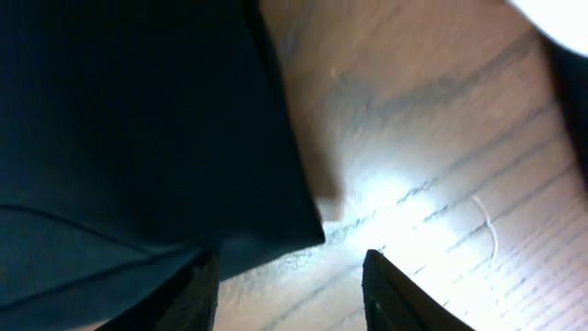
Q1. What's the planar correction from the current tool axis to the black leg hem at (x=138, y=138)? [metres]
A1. left: 0.051; up: 0.038

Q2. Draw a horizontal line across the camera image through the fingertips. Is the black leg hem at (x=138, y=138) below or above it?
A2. above

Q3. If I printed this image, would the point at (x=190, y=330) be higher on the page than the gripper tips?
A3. no

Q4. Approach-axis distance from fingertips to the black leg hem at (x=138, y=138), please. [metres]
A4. 0.021

